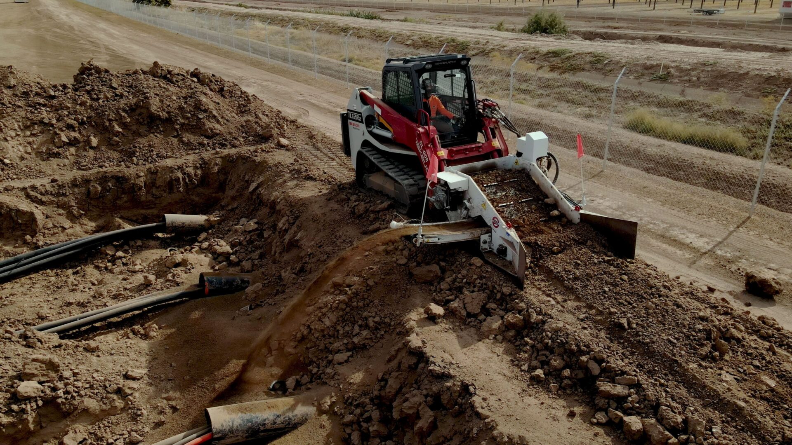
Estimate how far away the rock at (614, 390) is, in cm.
592.2
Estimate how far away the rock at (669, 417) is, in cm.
555.9
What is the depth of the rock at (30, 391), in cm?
718.4
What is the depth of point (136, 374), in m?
8.023
